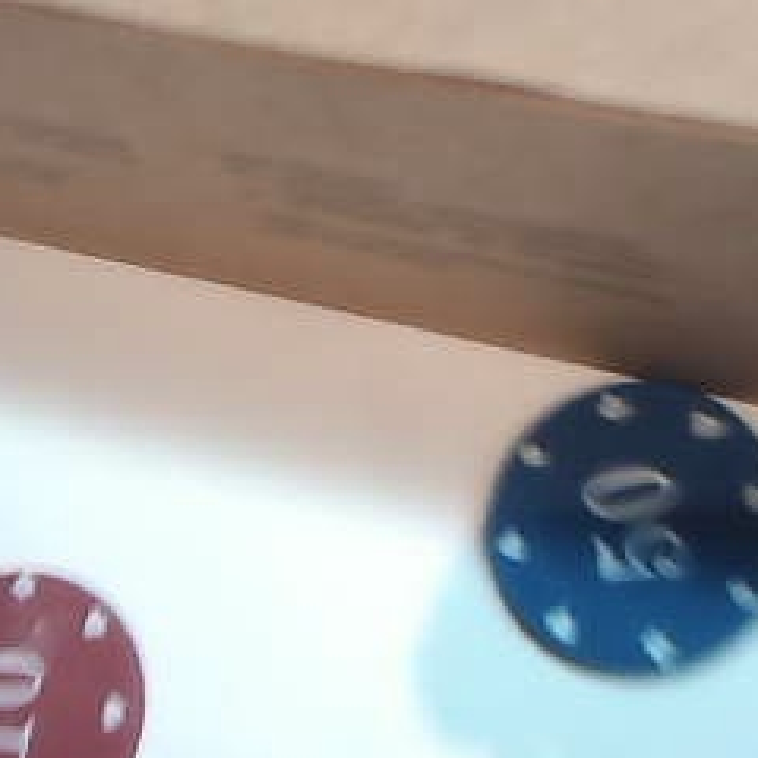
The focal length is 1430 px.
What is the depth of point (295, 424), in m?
0.199
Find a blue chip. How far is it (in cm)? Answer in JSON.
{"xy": [636, 529], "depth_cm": 18.3}
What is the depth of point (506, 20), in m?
0.139
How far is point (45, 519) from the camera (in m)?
0.201
